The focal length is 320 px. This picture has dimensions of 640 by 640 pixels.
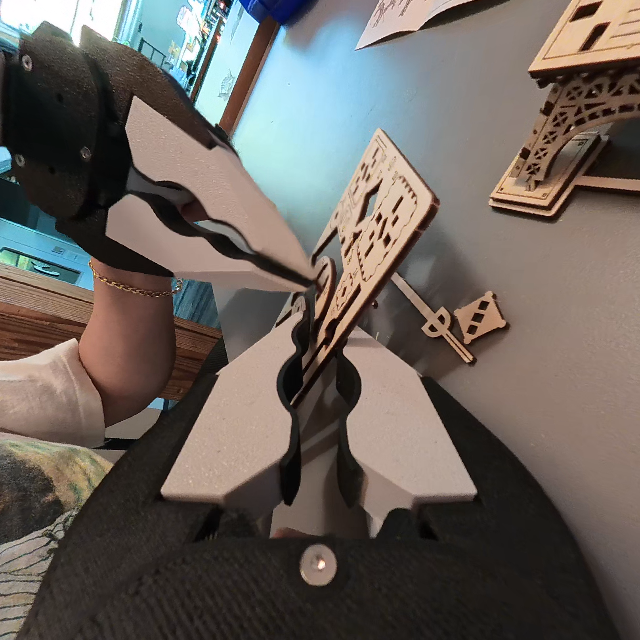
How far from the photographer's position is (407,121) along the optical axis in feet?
0.621

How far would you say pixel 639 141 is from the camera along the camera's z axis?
9.2 centimetres

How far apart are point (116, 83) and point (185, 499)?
6.31 inches

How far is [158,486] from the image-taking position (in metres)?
0.062

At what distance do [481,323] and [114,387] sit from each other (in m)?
0.317

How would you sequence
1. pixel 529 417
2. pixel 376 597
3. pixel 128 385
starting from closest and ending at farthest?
1. pixel 376 597
2. pixel 529 417
3. pixel 128 385

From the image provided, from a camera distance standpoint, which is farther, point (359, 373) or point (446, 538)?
point (359, 373)

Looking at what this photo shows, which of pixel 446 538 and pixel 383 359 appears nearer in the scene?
pixel 446 538

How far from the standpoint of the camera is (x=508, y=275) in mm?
112

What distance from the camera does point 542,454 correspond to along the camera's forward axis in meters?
0.086

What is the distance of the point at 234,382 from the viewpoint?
90 millimetres

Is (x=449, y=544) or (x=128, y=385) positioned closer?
(x=449, y=544)

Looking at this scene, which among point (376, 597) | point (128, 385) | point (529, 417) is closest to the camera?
point (376, 597)

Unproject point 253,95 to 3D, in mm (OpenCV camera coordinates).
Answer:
(-114, -379, 579)

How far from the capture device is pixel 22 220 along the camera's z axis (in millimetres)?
4514

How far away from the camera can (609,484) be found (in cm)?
7.4

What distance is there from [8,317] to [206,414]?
841 mm

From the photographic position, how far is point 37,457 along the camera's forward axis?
0.224 m

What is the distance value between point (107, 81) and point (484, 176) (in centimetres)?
15.8

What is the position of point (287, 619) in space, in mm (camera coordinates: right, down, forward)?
(-5, 42, 41)

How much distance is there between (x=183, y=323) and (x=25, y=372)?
2.043 feet

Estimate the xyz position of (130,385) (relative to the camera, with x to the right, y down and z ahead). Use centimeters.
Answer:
(-18.2, 6.5, 30.0)

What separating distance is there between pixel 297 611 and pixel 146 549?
0.029 m
